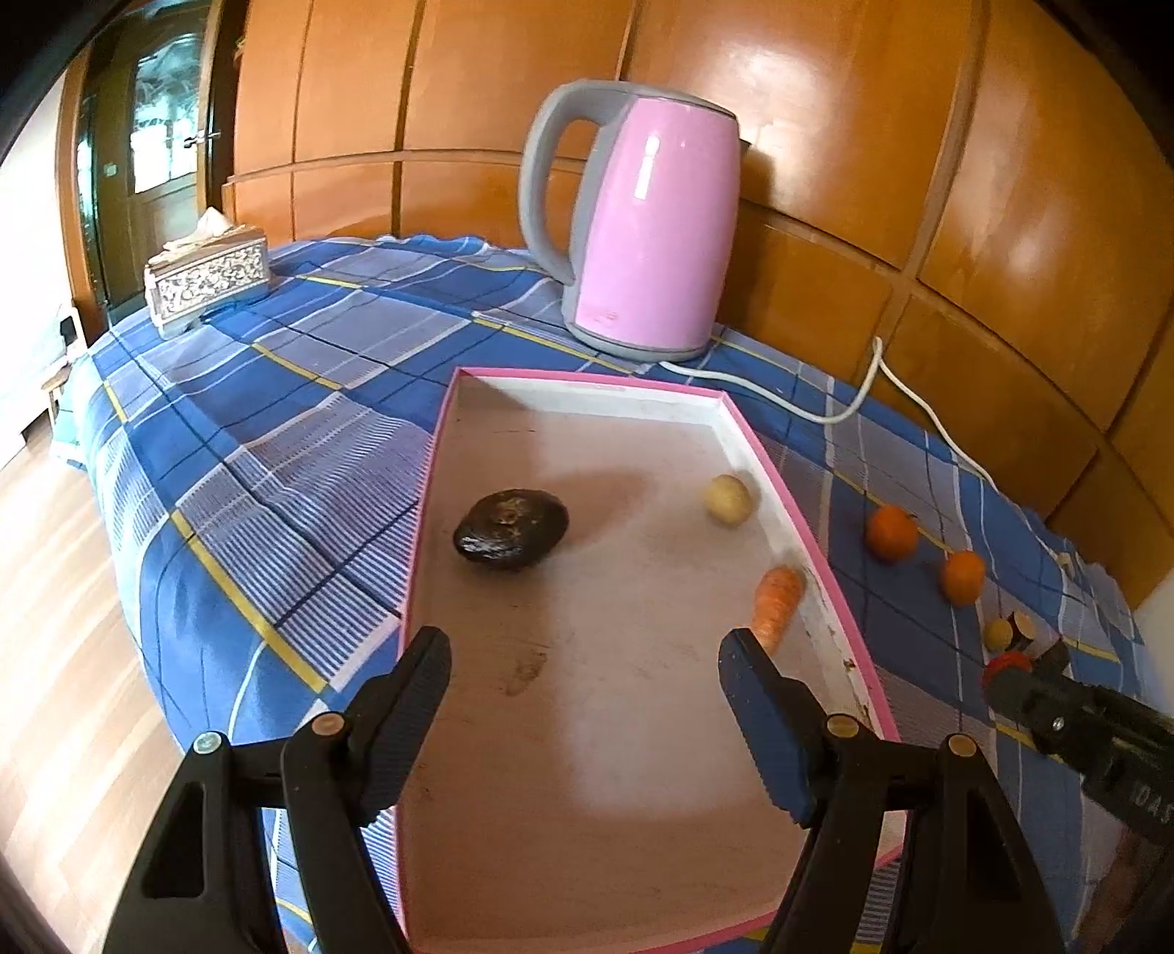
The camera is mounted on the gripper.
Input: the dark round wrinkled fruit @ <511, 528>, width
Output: 4.8 centimetres.
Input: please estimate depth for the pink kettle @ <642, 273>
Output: 32.5 centimetres.
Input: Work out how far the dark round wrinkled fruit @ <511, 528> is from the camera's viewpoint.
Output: 18.6 centimetres.
